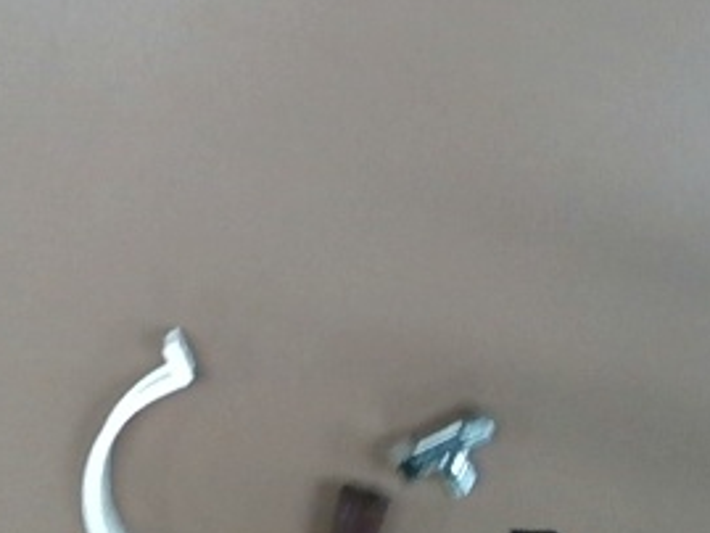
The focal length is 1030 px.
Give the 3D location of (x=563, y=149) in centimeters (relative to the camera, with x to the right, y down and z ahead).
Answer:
(11.6, -6.6, 58.2)

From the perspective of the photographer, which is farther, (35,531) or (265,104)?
(35,531)

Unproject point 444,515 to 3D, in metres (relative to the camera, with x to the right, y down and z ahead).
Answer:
(0.052, 0.147, 0.624)

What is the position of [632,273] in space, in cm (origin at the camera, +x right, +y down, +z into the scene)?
(15.6, 0.3, 59.8)

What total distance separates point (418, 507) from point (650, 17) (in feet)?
1.023

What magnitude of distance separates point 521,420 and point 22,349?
296mm

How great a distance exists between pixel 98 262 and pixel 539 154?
0.259 meters

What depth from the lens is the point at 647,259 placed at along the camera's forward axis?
0.597 metres

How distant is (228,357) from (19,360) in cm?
12.4

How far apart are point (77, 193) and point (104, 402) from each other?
12.5 centimetres

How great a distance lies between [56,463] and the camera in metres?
0.609

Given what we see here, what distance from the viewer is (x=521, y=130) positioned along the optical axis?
0.579 m

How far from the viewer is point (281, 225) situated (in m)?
0.585

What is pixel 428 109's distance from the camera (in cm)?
57.5

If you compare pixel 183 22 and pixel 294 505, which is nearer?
pixel 183 22

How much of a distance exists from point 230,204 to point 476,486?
22.1cm

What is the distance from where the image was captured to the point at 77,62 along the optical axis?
56.1cm

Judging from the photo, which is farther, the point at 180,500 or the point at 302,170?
the point at 180,500

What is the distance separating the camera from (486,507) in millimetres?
624

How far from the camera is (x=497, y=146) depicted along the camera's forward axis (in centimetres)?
58.1

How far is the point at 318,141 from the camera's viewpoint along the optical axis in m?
0.576
